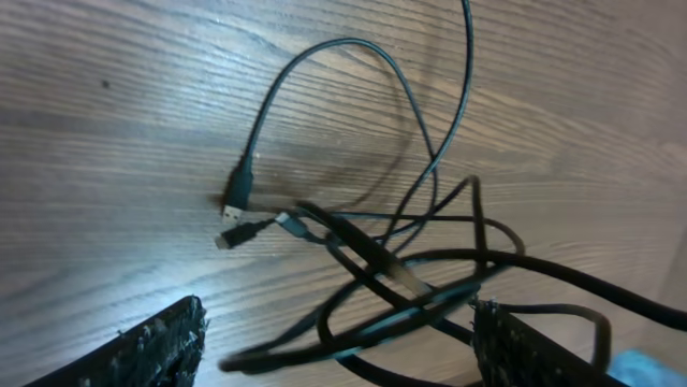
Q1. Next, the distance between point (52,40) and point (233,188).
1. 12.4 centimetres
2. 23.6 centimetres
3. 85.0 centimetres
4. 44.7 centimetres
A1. 1

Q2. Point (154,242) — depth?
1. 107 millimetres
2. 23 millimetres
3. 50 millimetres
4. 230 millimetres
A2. 4

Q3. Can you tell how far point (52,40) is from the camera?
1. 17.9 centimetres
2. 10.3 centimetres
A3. 1

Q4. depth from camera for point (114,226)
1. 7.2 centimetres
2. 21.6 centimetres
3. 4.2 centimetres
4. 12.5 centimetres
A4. 2

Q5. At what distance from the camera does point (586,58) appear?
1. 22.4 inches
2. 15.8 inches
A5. 2

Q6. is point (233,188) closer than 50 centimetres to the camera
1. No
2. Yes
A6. 2

